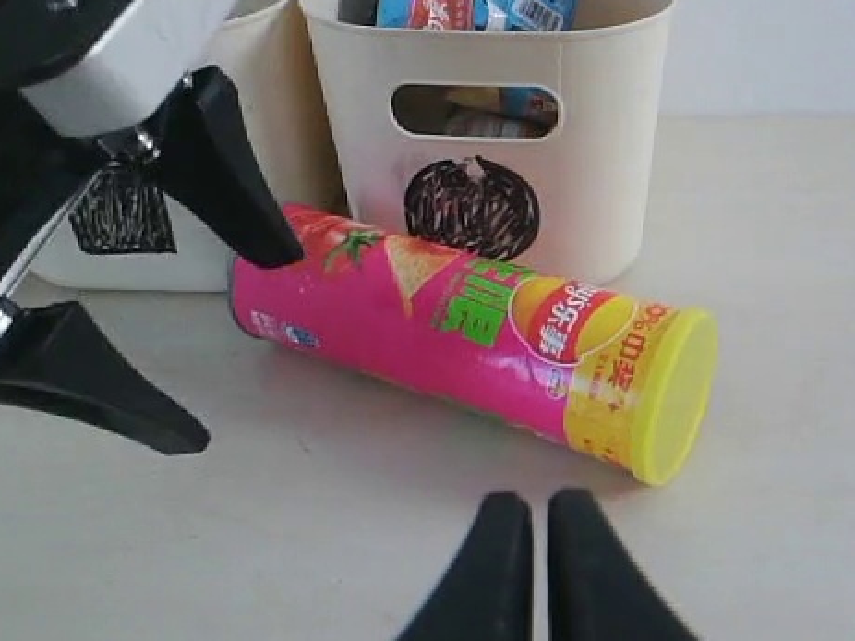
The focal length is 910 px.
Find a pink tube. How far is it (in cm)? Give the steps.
Location: (458, 331)
Endpoints: (447, 397), (498, 260)
Size in pixels = √((498 - 447)² + (397 - 260)²) = 146 px
True size ≈ 6.2 cm
Distance from the camera = focal length · true size / size in pixels = 910 · 6.2 / 146 = 38.6 cm
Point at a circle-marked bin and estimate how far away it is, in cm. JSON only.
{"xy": [614, 111], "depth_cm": 41.3}
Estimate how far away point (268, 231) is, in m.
0.29
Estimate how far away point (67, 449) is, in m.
0.39
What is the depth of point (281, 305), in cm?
41.5
